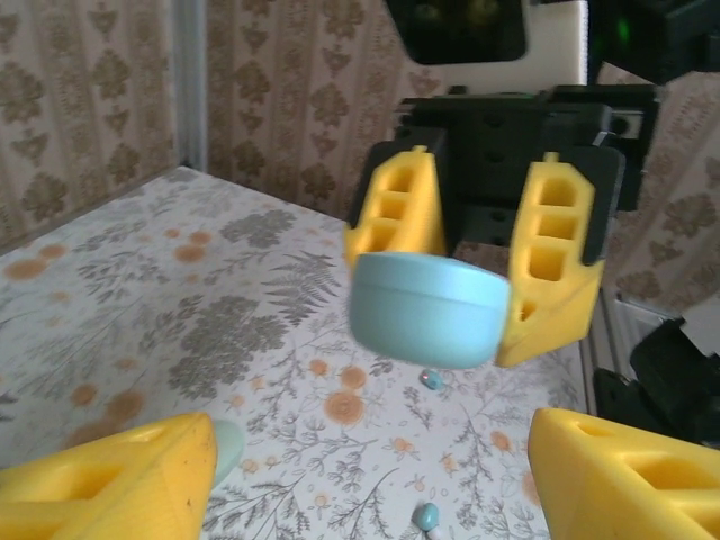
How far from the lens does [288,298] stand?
555 mm

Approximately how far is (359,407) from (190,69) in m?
0.63

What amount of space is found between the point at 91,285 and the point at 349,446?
352mm

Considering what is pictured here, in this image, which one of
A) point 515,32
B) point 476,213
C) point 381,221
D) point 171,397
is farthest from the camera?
point 171,397

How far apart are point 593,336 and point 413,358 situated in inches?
23.70

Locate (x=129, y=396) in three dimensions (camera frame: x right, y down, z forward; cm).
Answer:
(-21.8, 11.7, 40.5)

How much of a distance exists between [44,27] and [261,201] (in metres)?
0.35

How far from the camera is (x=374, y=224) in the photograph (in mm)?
153

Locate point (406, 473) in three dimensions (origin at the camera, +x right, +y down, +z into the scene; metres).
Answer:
(0.039, 0.184, 0.397)

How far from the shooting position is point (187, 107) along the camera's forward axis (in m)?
0.77

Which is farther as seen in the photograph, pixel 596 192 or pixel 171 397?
pixel 171 397

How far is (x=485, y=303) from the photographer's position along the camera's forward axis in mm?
102

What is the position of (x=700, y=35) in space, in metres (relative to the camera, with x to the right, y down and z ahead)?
(0.146, -0.102, 0.188)

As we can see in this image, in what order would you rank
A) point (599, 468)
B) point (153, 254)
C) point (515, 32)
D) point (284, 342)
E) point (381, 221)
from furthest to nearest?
point (153, 254)
point (284, 342)
point (381, 221)
point (515, 32)
point (599, 468)

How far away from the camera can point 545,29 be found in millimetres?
143

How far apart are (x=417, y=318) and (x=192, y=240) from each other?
57.7 cm

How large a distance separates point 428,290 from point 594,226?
0.201 ft

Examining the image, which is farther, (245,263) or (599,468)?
(245,263)

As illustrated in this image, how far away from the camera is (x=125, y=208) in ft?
2.11

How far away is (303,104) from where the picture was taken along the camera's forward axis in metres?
0.72

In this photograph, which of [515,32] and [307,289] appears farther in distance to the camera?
[307,289]

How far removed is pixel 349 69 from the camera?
671 millimetres

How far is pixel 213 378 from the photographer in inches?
17.24
